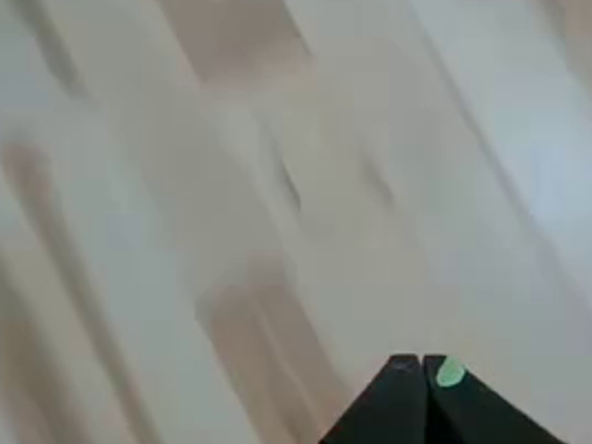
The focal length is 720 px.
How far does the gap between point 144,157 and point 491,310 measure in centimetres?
15.0

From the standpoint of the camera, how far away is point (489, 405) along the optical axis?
0.084m

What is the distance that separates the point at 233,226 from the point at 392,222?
0.206 ft

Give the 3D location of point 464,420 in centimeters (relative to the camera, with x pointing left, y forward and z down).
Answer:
(-1.9, 7.9, 2.3)

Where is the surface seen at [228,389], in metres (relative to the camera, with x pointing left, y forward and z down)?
(0.025, 0.275, 0.065)

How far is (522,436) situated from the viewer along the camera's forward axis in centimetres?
7.4

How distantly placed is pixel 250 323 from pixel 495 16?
0.156 m

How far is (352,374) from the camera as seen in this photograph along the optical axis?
0.884 ft

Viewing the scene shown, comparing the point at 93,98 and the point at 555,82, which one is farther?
the point at 93,98

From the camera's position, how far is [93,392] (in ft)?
0.928

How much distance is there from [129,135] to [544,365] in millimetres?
187

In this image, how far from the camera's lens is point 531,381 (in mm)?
259

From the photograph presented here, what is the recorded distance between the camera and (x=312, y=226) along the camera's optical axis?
0.282 metres

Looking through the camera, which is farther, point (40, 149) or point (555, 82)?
point (40, 149)

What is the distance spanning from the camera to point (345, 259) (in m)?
0.278

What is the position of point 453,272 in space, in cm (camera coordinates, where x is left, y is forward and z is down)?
(-6.1, 27.1, 2.0)

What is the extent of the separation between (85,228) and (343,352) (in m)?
0.115

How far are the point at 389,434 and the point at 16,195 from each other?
26.0 centimetres

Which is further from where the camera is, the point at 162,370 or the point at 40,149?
the point at 40,149

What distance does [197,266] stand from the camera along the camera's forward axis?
28.6 cm

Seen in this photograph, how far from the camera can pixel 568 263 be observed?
26.5 centimetres
